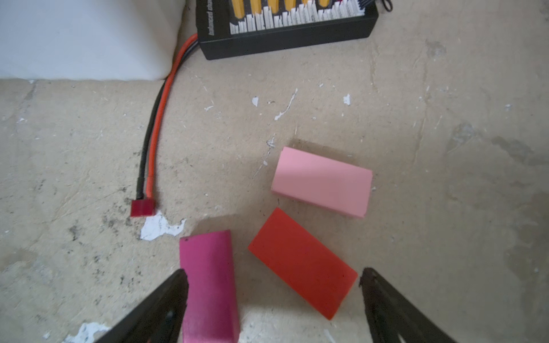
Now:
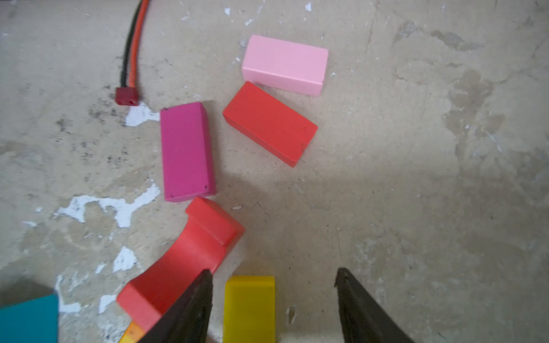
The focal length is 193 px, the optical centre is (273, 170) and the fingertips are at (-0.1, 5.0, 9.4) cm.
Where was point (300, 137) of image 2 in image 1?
[337, 287]
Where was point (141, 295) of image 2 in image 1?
out of view
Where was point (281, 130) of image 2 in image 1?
[315, 277]
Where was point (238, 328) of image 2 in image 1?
out of view
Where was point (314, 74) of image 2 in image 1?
[355, 203]
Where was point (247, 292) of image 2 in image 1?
out of view
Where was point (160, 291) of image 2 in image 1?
out of view
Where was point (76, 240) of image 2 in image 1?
out of view
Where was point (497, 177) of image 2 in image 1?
out of view
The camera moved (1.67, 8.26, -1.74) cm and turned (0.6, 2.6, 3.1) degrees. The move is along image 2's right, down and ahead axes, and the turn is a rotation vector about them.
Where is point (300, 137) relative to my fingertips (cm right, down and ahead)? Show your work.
In image 1: (337, 287)
Lens distortion: small
With the camera's turn undone = (337, 287) rotated by (-0.6, -2.6, -3.1) degrees = (334, 285)
Shift in y = 285 − 137 = 148 px
Pixels from centre = 285 − 170 = 115 px
Depth = (focal length × move down − pixels from centre × move ahead) / shift = (193 × 8.26 − 115 × (-1.74)) / 148 = (1594.18 − (-200.1)) / 148 = 1794.28 / 148 = 12.1 cm
Right of the camera = (x − centre x) × depth / focal length = (300 − 273) × 12.1 / 193 = 1.7 cm
Down from the camera = (y − centre y) × depth / focal length = (137 − 170) × 12.1 / 193 = -2.1 cm
Offset = (right, down, depth) − fingertips = (1.7, -2.1, 12.1) − (-0.1, 5.0, 9.4) = (1.8, -7.1, 2.7) cm
Is that point where the fingertips would close? no
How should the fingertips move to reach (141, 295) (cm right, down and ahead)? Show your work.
In image 1: out of view, so can't triangulate
Depth ≈ 9.7 cm
Right of the camera ≈ -6.7 cm
Down from the camera ≈ 5.9 cm
Offset = (right, down, depth) − fingertips = (-6.7, 5.9, 9.7) − (-0.1, 5.0, 9.4) = (-6.6, 0.9, 0.3) cm
Is that point where the fingertips would close? no
